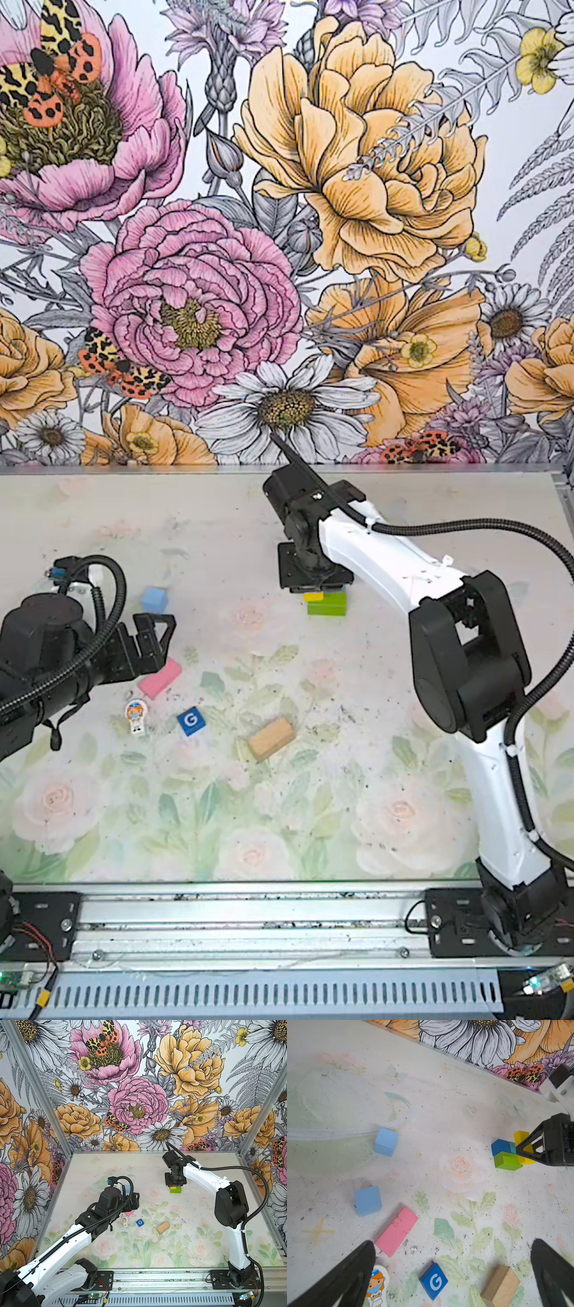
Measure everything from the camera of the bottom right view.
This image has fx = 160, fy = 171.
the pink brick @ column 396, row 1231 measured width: 0.029m
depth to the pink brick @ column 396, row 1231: 0.232m
